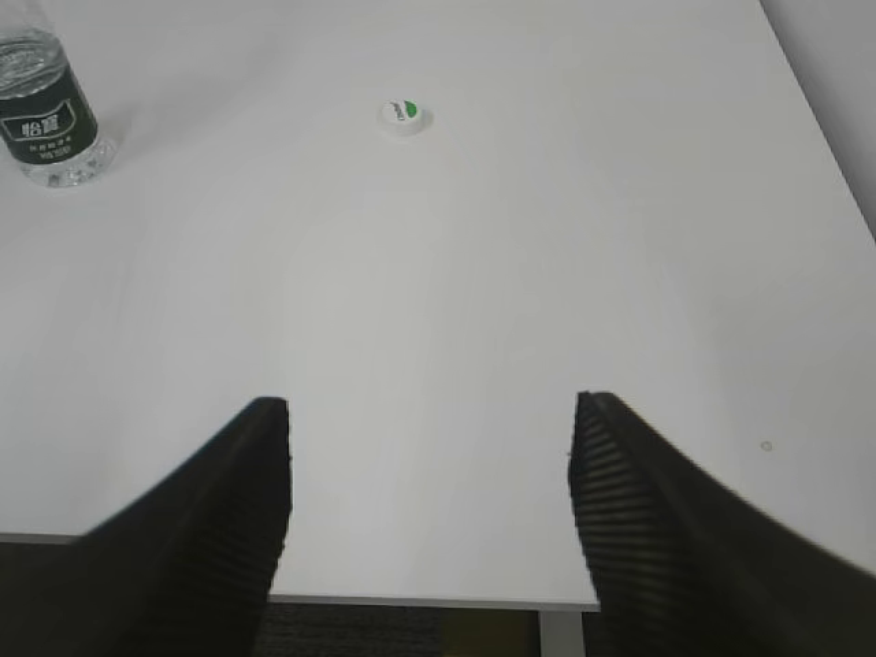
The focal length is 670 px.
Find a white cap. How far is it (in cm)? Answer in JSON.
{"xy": [403, 119], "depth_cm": 54.1}
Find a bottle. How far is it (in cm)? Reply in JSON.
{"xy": [49, 133], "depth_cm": 41.3}
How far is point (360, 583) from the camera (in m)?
0.33
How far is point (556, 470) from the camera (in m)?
0.37
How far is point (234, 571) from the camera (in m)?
0.09
